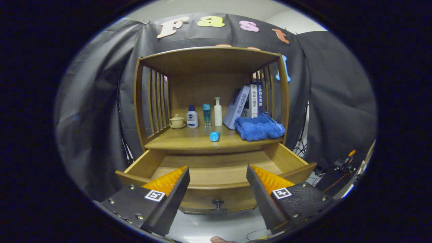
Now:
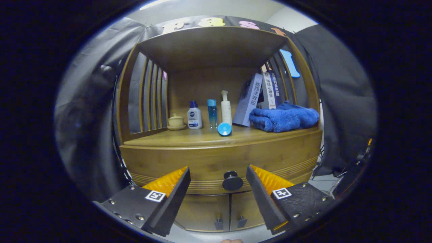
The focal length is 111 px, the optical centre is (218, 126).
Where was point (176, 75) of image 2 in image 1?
[176, 78]
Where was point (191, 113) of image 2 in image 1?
[190, 115]
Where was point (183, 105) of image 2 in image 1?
[183, 105]
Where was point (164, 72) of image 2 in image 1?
[165, 76]
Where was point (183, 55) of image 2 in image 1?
[182, 66]
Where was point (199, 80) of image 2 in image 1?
[197, 85]
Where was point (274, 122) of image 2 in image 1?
[246, 135]
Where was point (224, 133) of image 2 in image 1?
[214, 139]
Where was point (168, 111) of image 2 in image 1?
[170, 111]
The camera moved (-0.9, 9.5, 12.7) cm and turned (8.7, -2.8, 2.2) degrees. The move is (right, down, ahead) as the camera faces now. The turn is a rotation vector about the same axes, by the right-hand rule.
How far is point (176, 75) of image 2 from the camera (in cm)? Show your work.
Match in image 1: (176, 78)
Lens distortion: too large to triangulate
Depth ≈ 54.1 cm
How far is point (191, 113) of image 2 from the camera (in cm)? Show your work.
Match in image 1: (190, 115)
Lens distortion: small
With the camera's turn undone = (190, 115) rotated by (-8.7, 2.8, -2.2) degrees = (196, 133)
Shift in y = 133 − 113 = 20 px
Pixels from centre = 133 − 126 = 7 px
Depth = (focal length × move down − pixels from centre × move ahead) / shift = (111 × 9.5 − 7 × 12.7) / 20 = (1054.5 − 88.9) / 20 = 965.6 / 20 = 48.3 cm
